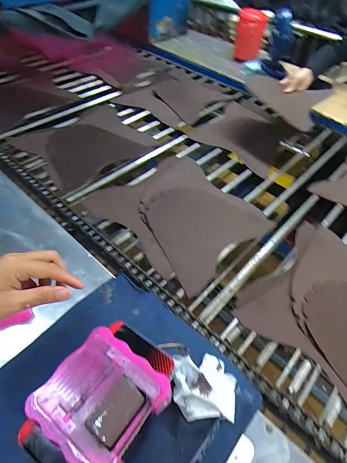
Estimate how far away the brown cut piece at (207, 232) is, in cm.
67.1
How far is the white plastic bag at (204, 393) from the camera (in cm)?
40.8
